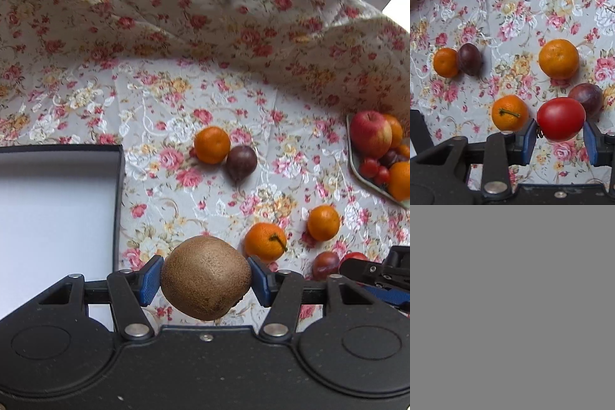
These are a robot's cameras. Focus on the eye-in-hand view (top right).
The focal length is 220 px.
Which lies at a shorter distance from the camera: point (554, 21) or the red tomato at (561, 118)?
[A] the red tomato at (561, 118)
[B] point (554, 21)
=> A
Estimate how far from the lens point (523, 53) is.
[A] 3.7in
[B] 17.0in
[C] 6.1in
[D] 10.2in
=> D
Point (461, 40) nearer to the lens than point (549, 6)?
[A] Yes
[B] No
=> B
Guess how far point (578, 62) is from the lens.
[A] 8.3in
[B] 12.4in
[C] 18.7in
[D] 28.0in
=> A
